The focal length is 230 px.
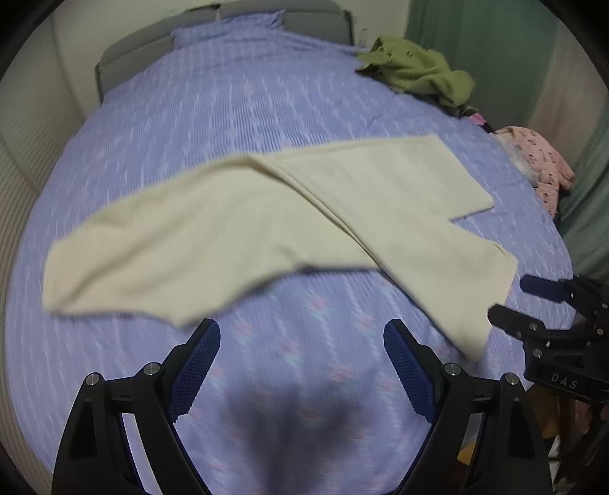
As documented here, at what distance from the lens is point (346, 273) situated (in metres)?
0.301

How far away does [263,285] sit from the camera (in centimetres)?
28.8

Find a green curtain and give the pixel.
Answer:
(495, 45)

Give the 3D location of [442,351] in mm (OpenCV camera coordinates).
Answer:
(188, 123, 253)

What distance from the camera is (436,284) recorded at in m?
0.283

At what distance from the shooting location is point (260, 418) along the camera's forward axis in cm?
21.7

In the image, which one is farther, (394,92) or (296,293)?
(394,92)

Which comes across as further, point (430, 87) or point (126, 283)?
point (430, 87)

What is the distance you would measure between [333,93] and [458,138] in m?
0.379

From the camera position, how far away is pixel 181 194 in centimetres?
34.1

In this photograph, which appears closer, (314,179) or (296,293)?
(296,293)

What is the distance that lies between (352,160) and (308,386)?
1.214 feet

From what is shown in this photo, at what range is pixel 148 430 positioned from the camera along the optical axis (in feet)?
0.139

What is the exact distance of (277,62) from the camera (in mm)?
732

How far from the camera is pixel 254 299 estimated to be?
11.00 inches

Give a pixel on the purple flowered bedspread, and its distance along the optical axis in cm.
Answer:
(266,95), 51.5 cm

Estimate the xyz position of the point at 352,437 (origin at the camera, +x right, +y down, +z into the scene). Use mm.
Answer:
(59, 207, 209)

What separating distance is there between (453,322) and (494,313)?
0.494 feet

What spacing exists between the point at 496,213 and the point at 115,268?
2.365 feet
